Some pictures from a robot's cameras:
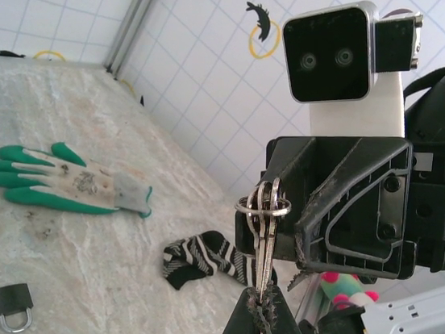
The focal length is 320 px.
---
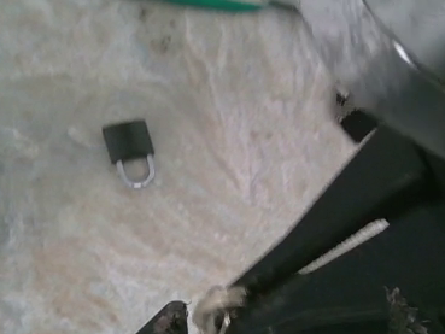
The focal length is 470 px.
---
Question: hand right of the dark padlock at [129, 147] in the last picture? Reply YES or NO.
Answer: YES

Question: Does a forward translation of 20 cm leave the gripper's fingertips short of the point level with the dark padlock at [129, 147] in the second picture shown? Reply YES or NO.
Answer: YES

